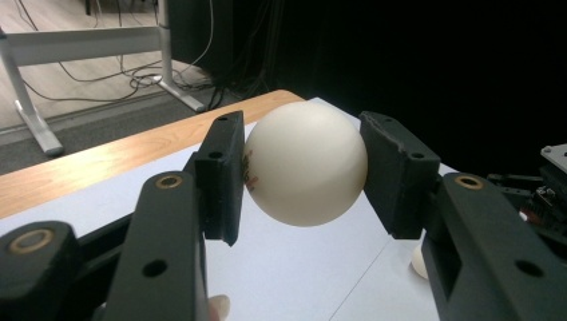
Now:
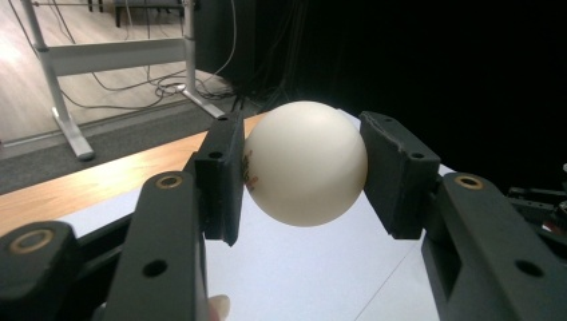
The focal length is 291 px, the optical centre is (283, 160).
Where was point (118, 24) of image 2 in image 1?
[88, 12]
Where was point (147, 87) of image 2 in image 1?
[121, 78]
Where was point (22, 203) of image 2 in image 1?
out of view
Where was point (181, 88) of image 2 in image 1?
[157, 80]
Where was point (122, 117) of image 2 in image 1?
[94, 109]
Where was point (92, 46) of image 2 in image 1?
[57, 33]
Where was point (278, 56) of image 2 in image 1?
[257, 46]
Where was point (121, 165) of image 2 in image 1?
[79, 159]
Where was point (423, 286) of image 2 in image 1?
[402, 278]
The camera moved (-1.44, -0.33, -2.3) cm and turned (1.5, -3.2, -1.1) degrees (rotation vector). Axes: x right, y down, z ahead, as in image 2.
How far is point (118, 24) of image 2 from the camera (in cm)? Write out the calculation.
Same point in image 1: (88, 12)
Lens distortion: small
Without the rotation = (88, 12) rotated by (-1.5, 3.2, 1.1) degrees = (116, 23)
Shift in x = 116 - 118 = -2 px, too small to triangulate
Estimated depth ≈ 327.6 cm
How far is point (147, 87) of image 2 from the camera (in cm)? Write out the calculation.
Same point in image 1: (121, 78)
Lens distortion: small
Without the rotation = (121, 78) rotated by (-1.5, 3.2, 1.1) degrees = (144, 86)
Shift in x = 144 - 147 = -3 px, too small to triangulate
Estimated depth ≈ 214.3 cm
